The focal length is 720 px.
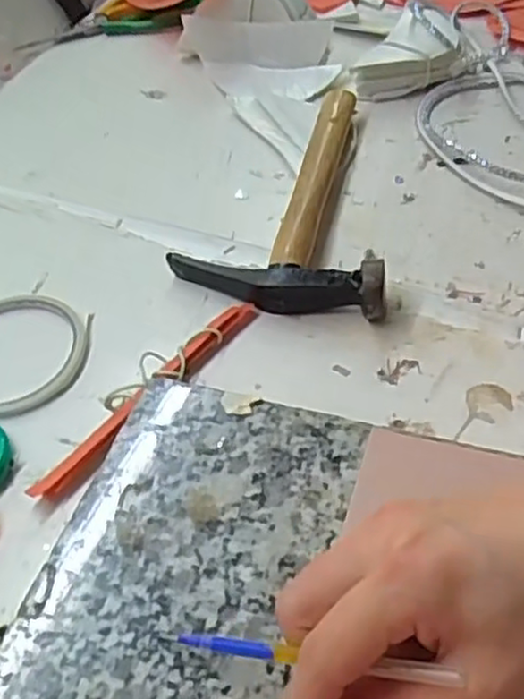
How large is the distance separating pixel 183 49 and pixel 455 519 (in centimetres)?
55.6

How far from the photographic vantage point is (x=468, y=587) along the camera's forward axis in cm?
22.0

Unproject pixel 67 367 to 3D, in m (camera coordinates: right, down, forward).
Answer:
(-0.112, 0.010, 0.424)

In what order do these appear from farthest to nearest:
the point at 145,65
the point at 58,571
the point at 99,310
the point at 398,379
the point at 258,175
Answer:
the point at 145,65 → the point at 258,175 → the point at 99,310 → the point at 398,379 → the point at 58,571

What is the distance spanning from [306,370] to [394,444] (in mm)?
83

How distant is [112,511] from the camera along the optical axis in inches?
13.11

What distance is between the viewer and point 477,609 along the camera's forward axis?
21.8 centimetres

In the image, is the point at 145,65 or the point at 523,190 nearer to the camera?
the point at 523,190

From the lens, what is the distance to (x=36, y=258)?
19.24 inches

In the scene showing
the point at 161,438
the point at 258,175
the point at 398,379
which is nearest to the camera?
the point at 161,438

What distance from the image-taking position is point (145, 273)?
0.473 meters

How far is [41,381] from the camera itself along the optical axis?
41.8cm

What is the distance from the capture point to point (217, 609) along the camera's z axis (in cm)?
29.8

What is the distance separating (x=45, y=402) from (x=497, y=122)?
0.406 m

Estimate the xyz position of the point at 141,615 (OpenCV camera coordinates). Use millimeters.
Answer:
(-48, 107, 300)

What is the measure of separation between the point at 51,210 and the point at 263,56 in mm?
252

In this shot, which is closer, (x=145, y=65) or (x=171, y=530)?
(x=171, y=530)

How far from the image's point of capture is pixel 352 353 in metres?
0.413

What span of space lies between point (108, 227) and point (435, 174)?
24.3 cm

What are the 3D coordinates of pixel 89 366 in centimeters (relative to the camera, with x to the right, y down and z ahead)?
(-9.9, 0.9, 42.3)

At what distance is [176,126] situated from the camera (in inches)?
23.62

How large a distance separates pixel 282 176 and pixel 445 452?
0.914 ft

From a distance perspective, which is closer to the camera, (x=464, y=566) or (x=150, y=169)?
(x=464, y=566)
